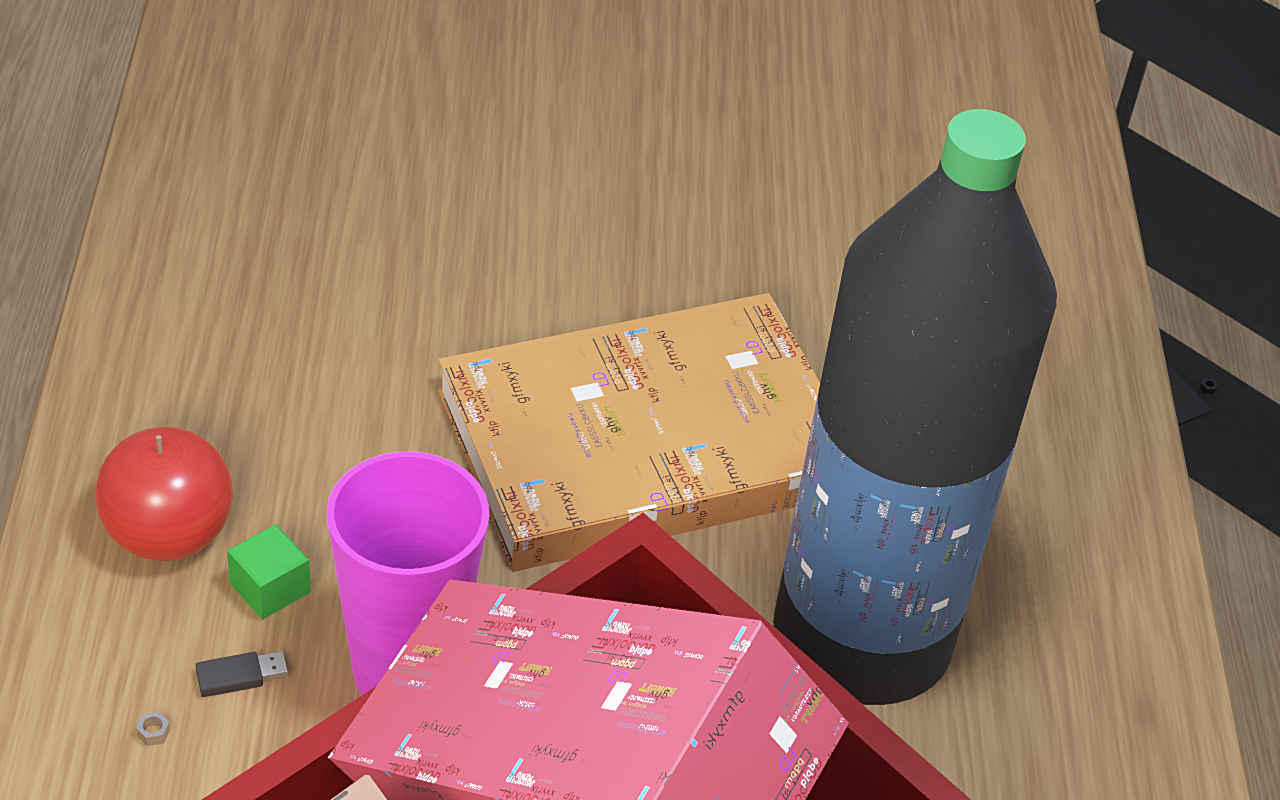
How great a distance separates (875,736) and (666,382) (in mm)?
269

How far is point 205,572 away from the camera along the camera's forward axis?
3.611ft

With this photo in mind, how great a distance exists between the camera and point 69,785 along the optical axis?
1.01 meters

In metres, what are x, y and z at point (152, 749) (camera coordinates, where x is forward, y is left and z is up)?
(1.029, 0.218, -0.156)

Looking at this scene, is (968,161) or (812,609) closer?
(968,161)

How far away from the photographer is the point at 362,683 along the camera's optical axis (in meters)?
1.05

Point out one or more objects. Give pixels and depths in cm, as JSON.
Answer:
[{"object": "cup", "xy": [401, 533], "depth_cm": 104.0}, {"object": "block", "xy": [269, 571], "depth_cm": 106.9}]

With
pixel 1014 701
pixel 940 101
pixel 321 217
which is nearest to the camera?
pixel 1014 701

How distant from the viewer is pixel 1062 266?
1.30 m

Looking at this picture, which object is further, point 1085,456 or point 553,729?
point 1085,456

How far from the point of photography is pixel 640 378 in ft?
3.87

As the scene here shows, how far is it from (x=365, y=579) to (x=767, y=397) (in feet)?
0.93

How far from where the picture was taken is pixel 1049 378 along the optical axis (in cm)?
123.9

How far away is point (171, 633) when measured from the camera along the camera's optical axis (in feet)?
3.52

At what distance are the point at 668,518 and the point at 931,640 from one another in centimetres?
15.1

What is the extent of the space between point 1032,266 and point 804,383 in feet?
0.94

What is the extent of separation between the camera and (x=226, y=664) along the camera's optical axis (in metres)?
1.06

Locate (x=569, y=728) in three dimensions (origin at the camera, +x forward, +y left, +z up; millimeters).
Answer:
(840, 26, -120)
